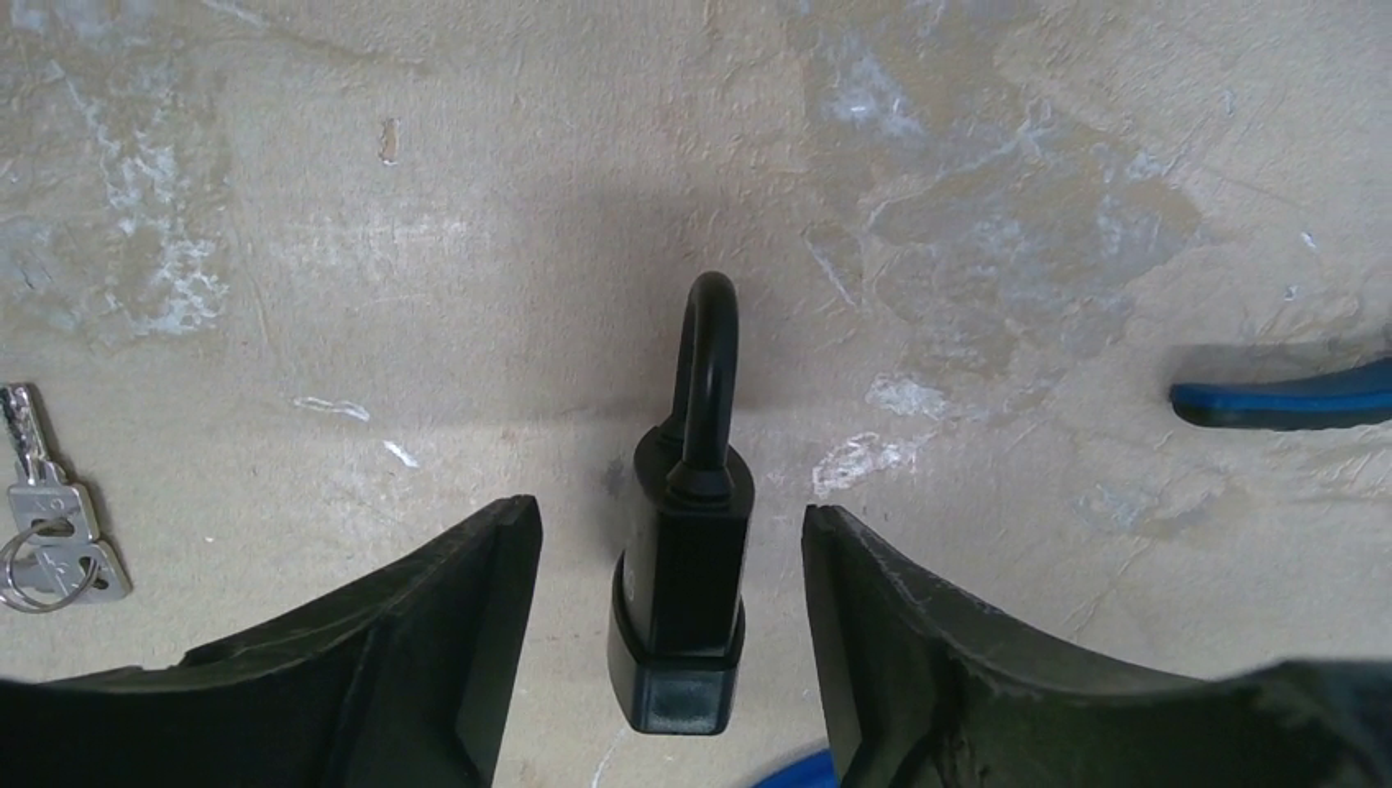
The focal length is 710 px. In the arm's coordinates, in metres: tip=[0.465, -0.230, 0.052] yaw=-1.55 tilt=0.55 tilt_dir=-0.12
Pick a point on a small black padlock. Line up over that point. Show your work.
Small black padlock: pixel (682, 608)
Where the gripper would land: (670, 514)
Error right in the image ~ 0.002 m
Error up in the image ~ -0.011 m
Image right, in the arm's axes = (cos(yaw), sin(yaw)) = (cos(-1.55), sin(-1.55)) = (0.021, -1.000)
Image up, in the arm's axes = (-sin(yaw), cos(yaw)) = (1.000, 0.021)
Move = error right * image right + error up * image up = 0.002 * (0.021, -1.000) + (-0.011) * (1.000, 0.021) = (-0.011, -0.002) m
Goal = tip + move = (0.465, -0.230) + (-0.011, -0.002) = (0.454, -0.232) m
Distance to move = sqrt((-0.011)**2 + (-0.002)**2) = 0.011 m
Lined up to begin with (within 0.02 m)? 0.011 < 0.02, so yes
